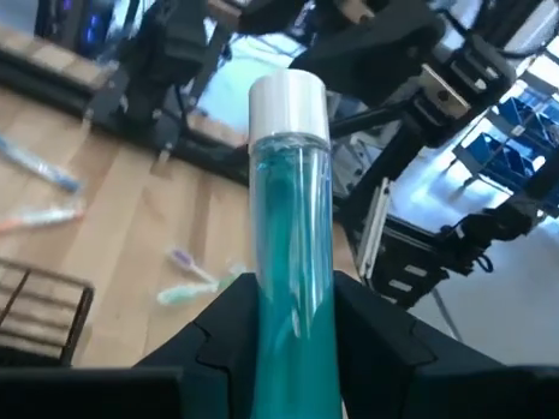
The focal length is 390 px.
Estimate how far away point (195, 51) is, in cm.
46.7
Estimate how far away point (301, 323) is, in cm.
8.6
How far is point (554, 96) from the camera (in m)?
3.640
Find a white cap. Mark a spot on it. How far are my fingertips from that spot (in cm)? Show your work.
Where the fingertips would meet: at (294, 287), depth ≈ 11.0 cm
White cap: at (286, 95), depth ≈ 10.6 cm
Ahead = object depth - fingertip depth = 10.6 - 11.0 = -0.4 cm
Right of the fingertips ≈ -0.2 cm
Down from the fingertips ≈ -5.3 cm
Total distance = √(ahead² + right² + down²) = √((-0.4)² + (-0.2)² + (-5.3)²) = 5.3 cm
